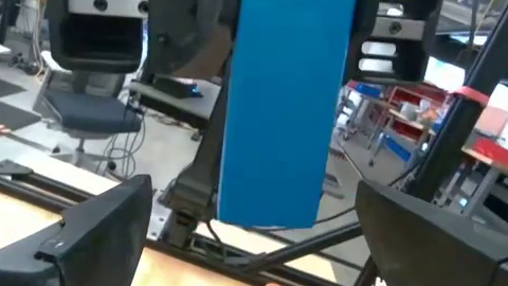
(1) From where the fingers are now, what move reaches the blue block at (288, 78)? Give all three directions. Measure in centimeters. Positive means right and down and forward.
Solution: [+0.6, -3.8, -0.5]
